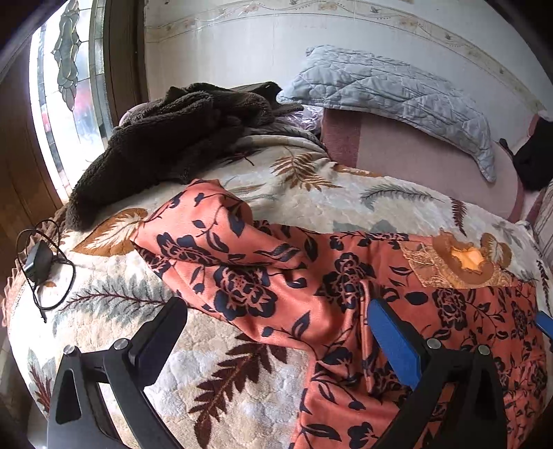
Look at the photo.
[request] Which object has the greater depth, the surface at (281,198) or the surface at (106,293)?
[reply] surface at (281,198)
[request] At which pixel can you see the orange garment, and how far away, in centimeters? It may not be in the frame, in which case answer "absent".
[reply] (311,276), 19.7 cm
[request] Is it more than 50 cm from the camera to the surface at (110,185)? Reply YES or NO.
[reply] NO.
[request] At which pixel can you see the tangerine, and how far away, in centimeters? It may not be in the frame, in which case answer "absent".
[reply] absent
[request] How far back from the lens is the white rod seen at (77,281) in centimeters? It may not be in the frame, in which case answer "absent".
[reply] absent
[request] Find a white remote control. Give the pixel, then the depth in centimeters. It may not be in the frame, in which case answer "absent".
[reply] absent
[request] Find the leaf-patterned blanket and give the pixel. It may not be in the frame, in which case answer "absent".
[reply] (242,376)
